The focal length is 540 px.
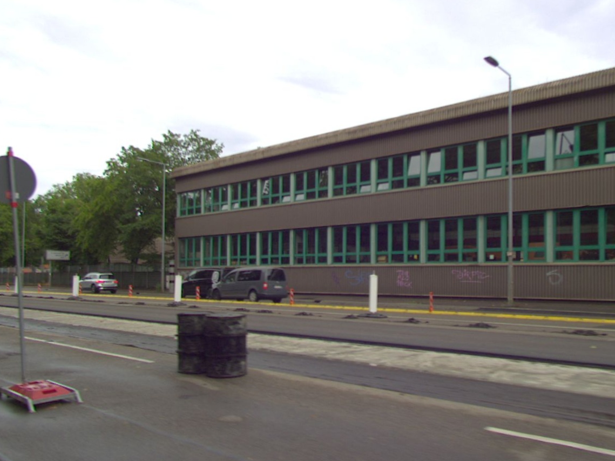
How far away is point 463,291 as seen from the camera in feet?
92.7

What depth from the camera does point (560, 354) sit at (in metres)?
8.69

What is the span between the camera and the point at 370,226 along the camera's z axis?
33227 mm

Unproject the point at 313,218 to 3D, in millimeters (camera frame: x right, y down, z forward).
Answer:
(432, -732, 36471)

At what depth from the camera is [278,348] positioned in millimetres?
11294

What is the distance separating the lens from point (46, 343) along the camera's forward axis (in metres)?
12.8

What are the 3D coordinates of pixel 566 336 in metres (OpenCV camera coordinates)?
(5.37, 2.13, 10.75)

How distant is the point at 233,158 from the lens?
4271 cm

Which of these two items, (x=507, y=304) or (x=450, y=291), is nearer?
(x=507, y=304)

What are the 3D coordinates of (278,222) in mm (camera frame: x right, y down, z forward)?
(-2052, -533, 38912)

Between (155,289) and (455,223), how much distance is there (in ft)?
79.1

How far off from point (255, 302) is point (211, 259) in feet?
60.1

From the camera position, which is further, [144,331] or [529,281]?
[529,281]

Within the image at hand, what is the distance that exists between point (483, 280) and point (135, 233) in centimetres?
3570

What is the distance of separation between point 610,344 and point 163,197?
44.0m

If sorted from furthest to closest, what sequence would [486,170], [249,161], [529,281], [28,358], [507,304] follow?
[249,161]
[486,170]
[529,281]
[507,304]
[28,358]

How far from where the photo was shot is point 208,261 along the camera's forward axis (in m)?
45.0

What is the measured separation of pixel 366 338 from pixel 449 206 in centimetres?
1925

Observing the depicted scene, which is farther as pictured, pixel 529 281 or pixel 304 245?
pixel 304 245

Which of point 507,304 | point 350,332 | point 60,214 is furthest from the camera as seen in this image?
point 60,214

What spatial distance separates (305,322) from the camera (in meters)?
14.9

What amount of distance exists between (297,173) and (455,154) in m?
11.0

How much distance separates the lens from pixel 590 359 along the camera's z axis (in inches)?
328
